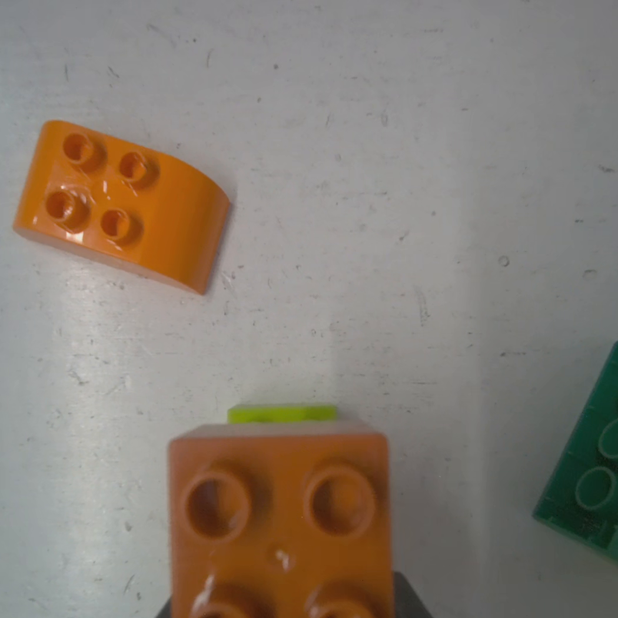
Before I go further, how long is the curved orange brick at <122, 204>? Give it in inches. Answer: Somewhere around 2.4 in.
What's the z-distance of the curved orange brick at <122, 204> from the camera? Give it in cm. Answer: 11.8 cm from the camera.
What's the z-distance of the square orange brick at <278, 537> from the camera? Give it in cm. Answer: I'd estimate 6.2 cm.
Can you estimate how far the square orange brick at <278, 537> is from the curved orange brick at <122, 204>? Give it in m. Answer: About 0.100 m.
